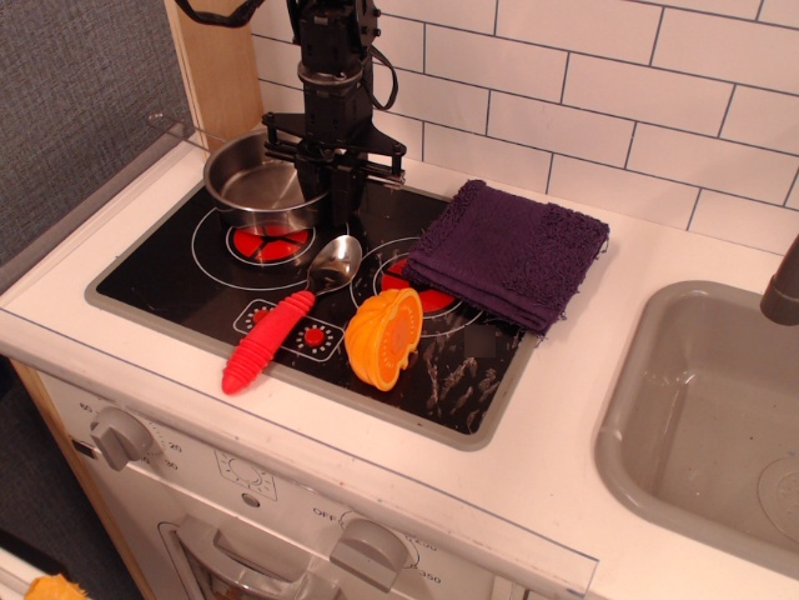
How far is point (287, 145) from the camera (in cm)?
52.1
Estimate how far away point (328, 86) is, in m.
0.460
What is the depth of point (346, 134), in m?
0.490
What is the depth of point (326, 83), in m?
0.459
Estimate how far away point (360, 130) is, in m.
0.503
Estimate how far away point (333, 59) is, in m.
0.457
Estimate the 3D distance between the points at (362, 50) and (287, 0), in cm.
5.2
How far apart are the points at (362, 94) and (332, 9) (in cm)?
6.1
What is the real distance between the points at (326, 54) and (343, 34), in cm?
1.7
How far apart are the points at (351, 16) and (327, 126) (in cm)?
7.0
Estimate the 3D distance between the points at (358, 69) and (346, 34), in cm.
2.7
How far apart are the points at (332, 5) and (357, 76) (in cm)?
4.4
